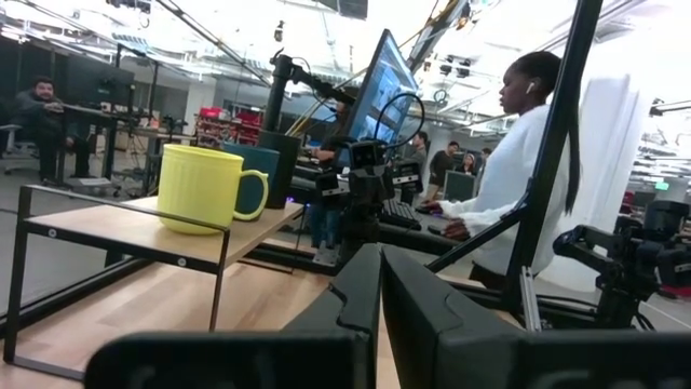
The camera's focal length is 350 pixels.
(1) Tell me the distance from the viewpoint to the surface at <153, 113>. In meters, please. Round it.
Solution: 4.55 meters
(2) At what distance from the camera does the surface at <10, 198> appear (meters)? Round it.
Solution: 2.74 meters
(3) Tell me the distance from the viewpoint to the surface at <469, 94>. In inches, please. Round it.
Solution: 191 inches
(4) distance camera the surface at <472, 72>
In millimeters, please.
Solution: 4725 millimeters
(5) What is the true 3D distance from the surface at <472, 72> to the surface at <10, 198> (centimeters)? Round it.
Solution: 508 centimeters
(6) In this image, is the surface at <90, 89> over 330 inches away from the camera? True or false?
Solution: false
